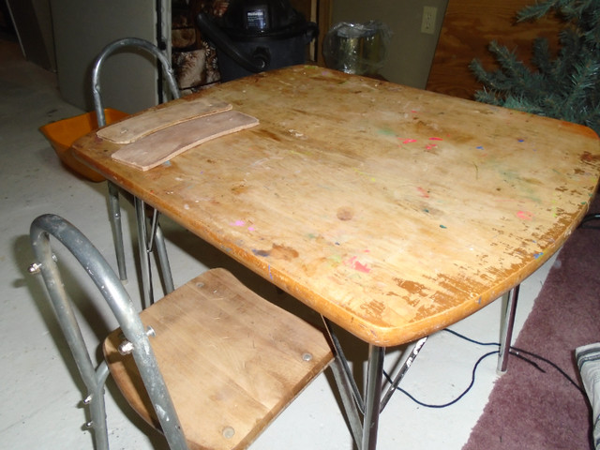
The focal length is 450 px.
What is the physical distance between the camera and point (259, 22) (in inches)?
79.0

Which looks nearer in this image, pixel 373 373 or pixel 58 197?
pixel 373 373

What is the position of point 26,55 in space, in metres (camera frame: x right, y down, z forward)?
(-2.23, -1.38, 3.70)

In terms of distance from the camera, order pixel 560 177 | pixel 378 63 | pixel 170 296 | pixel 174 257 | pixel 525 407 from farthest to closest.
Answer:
1. pixel 378 63
2. pixel 174 257
3. pixel 525 407
4. pixel 170 296
5. pixel 560 177

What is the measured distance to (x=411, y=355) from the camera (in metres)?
0.89

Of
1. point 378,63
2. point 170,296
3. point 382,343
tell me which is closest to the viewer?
point 382,343

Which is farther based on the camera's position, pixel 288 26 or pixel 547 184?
pixel 288 26

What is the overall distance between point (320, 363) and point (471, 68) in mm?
1736

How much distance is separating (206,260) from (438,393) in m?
0.91

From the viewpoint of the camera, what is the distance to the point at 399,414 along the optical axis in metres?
1.17

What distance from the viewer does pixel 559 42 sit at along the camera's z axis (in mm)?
1868

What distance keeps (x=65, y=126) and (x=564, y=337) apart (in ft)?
7.35

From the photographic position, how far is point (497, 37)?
2.08 m

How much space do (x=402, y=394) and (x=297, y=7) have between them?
2.56 meters

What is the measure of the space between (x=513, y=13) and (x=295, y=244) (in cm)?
193

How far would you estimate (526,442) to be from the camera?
3.60 ft

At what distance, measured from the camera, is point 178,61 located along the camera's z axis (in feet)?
7.79

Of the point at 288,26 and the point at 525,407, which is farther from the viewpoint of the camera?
the point at 288,26

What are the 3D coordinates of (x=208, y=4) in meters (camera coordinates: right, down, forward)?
(-0.48, -1.15, 2.36)

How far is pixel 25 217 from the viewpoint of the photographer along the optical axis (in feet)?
6.19

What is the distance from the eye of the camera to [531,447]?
42.9 inches

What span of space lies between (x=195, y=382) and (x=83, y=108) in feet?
8.47

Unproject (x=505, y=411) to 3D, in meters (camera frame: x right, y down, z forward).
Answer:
(0.53, 0.48, 1.17)
